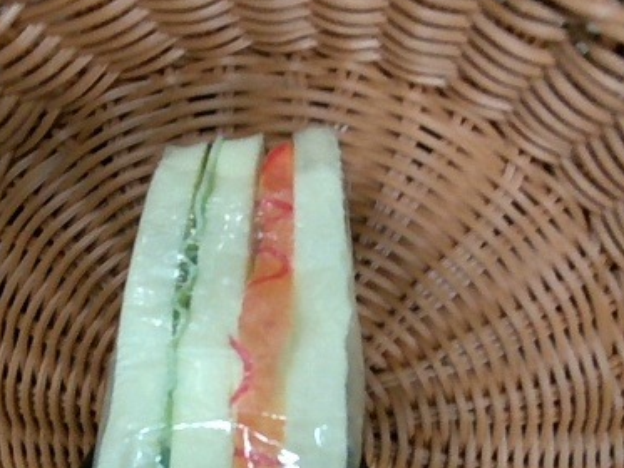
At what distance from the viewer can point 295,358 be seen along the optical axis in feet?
0.421

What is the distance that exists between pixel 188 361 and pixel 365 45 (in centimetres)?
9.4

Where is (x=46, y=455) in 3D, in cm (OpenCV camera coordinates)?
(-8.6, 7.2, 20.3)

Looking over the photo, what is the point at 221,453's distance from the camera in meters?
0.118

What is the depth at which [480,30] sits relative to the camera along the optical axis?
15.3cm

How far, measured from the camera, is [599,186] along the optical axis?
0.174 m

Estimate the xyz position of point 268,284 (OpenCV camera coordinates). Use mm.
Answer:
(-9, 11, 137)

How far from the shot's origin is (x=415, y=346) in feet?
0.628

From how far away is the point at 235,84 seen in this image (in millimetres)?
180

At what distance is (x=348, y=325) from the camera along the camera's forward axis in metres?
0.135

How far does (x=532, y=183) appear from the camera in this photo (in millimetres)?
183

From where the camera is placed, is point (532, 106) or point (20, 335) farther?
point (20, 335)

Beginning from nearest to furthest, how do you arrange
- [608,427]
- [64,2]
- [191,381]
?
[191,381] → [64,2] → [608,427]

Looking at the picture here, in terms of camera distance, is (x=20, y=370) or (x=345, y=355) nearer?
(x=345, y=355)

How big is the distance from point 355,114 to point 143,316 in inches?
3.27

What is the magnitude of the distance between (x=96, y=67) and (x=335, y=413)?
0.368 feet

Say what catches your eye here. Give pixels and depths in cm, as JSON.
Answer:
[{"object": "sandwich", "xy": [236, 408], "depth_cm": 12.3}]

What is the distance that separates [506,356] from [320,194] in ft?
0.268
